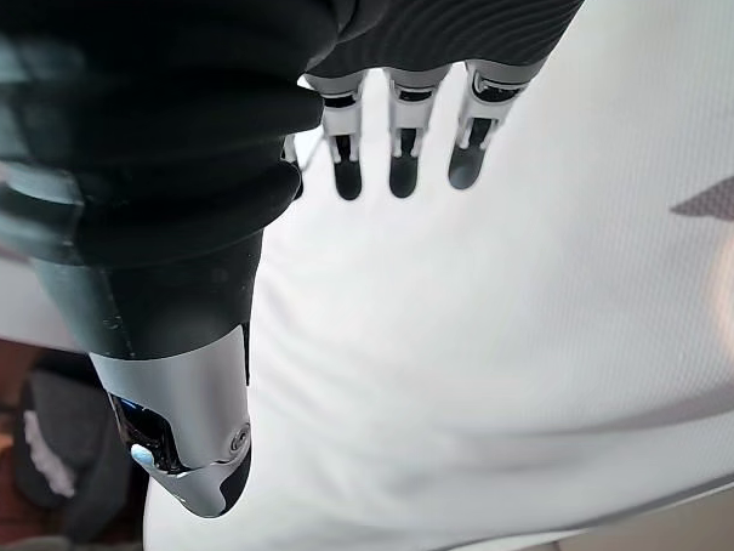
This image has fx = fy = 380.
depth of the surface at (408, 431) 33.8 cm
